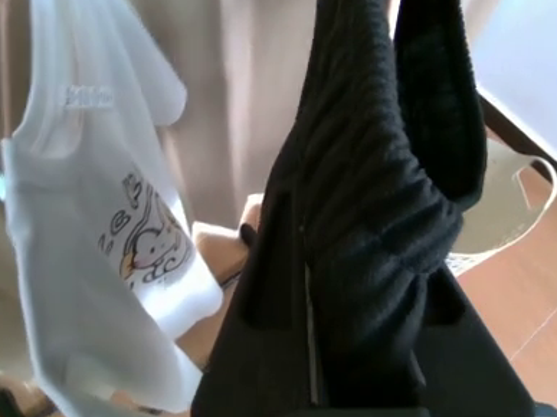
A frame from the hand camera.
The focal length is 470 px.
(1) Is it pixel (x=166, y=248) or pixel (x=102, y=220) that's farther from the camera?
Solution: pixel (x=166, y=248)
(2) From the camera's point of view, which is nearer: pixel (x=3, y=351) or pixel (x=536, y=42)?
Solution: pixel (x=3, y=351)
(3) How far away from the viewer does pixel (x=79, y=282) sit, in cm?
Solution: 36
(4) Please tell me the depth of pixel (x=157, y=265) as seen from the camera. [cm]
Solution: 66
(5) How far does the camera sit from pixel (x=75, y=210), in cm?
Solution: 38
